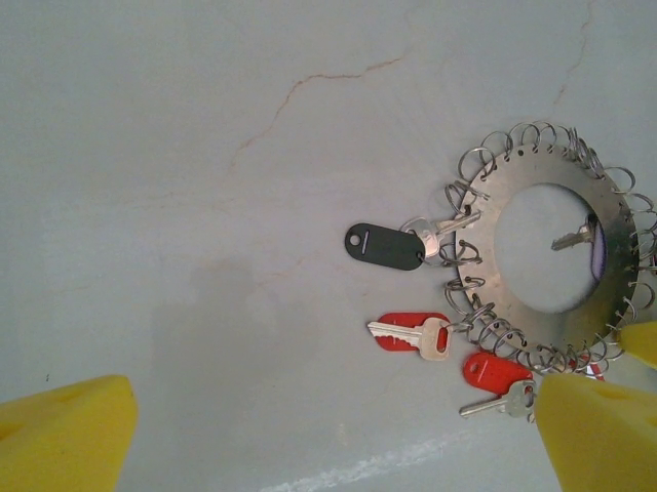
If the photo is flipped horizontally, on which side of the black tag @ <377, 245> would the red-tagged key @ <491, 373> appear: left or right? Left.
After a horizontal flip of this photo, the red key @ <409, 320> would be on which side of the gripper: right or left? Left.
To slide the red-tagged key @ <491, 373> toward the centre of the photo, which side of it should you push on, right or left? Right.
